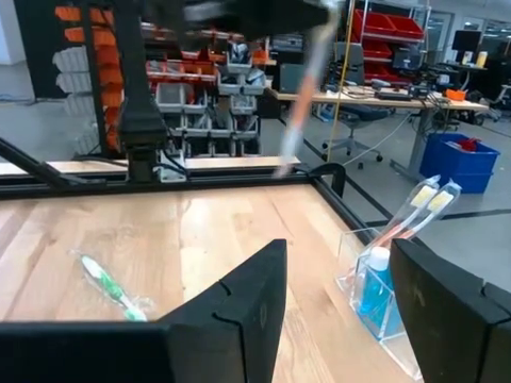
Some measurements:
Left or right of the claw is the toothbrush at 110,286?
left
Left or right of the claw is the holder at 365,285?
right
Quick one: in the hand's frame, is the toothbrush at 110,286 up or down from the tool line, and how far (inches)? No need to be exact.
8 down
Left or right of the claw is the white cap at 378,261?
right
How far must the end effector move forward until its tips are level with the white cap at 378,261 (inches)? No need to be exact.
10
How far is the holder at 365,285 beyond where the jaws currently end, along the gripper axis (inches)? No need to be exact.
10
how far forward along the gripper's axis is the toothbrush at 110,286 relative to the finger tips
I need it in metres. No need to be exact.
0.28
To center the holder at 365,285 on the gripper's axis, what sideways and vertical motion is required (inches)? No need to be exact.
3 right, 8 down
